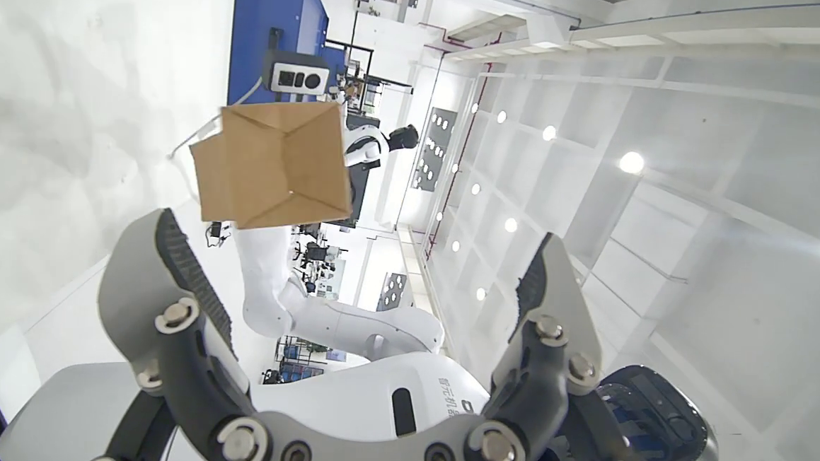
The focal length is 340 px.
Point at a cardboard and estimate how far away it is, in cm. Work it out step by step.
Location: (273, 167)
Endpoints: (264, 104), (275, 226)
Size in pixels = sqrt((275 - 264)**2 + (226 - 104)**2) = 122 px
True size ~ 8.4 cm
Distance = focal length * true size / size in pixels = 340 * 8.4 / 122 = 23.4 cm
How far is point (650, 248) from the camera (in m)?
4.015
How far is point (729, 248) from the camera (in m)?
3.325
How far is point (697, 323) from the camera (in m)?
3.508
